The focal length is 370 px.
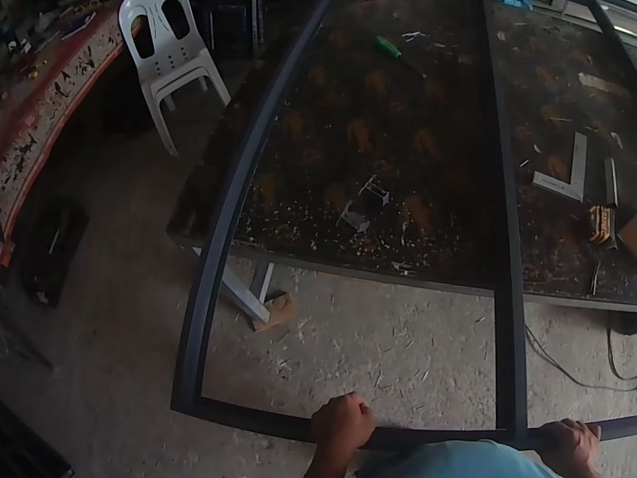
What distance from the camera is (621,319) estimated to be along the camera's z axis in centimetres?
116.5

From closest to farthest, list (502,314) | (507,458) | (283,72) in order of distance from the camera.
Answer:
(507,458), (502,314), (283,72)

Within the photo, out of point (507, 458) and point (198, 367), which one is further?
point (198, 367)

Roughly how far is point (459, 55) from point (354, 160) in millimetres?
515

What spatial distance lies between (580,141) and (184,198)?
99.0 centimetres

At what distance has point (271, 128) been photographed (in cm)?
86.7

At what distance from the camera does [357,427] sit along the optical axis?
48.9cm

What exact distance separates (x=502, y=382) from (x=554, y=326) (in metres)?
0.93

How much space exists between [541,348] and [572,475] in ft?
3.16

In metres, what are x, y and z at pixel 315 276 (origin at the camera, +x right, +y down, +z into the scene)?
(-0.015, 0.148, 1.471)

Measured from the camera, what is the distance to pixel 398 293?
1404 millimetres

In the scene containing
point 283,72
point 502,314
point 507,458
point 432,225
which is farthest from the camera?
point 283,72

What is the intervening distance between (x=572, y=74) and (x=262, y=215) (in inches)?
40.36

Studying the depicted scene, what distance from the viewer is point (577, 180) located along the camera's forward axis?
70.3 cm

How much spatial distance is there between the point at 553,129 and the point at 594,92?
0.30m

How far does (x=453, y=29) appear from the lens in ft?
3.33

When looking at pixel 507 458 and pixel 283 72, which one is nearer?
pixel 507 458

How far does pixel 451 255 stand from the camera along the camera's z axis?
666 millimetres

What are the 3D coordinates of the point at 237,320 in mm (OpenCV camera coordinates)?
(-335, 312, 1425)

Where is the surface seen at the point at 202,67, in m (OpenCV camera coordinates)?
(-0.626, -0.797, 1.625)

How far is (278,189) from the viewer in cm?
78.7

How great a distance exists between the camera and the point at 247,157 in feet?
2.62
